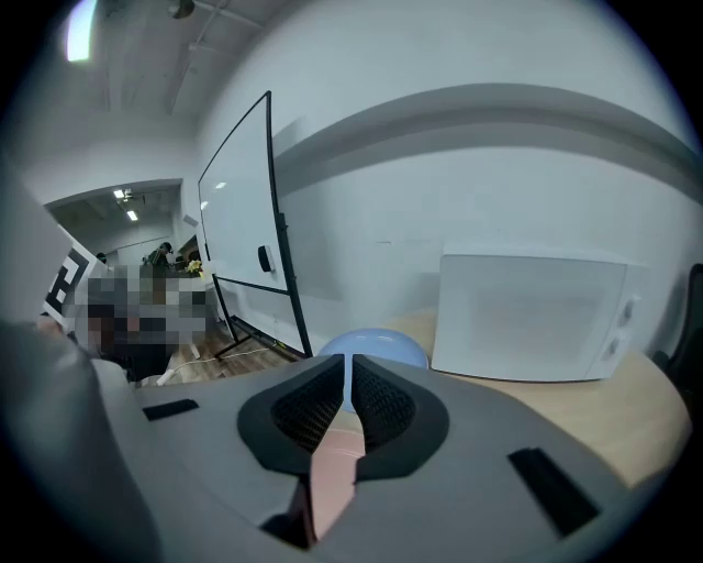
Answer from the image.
(1) I want to know how far the spot at pixel (359, 188) is from the camera.
Options: 687mm | 361mm
Solution: 687mm
(2) How far away from the viewer does the spot at pixel (472, 205) sit?
Options: 1446mm | 832mm | 479mm | 2513mm
Solution: 479mm
(3) How much distance separates the camera from the spot at pixel (279, 165)?
Options: 789mm | 238mm | 434mm | 1435mm
Solution: 789mm
